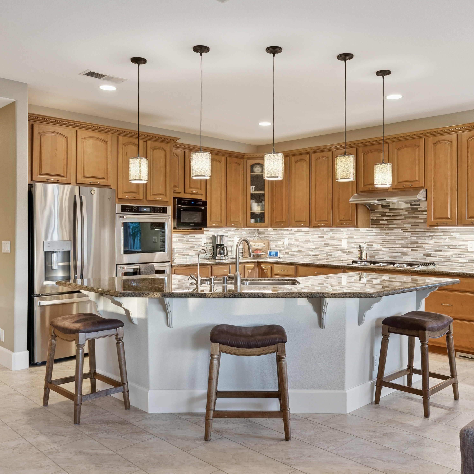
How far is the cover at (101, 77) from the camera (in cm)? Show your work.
Edge pixels: (82, 72), (123, 81)
Actual span ≈ 38.1 cm
Span in the image = √((123 − 82)² + (81 − 72)²) = 42 px
Focal length ≈ 470 px
Depth = focal length × actual span / span in the image = 470 × 38.1 / 42 = 426.4 cm
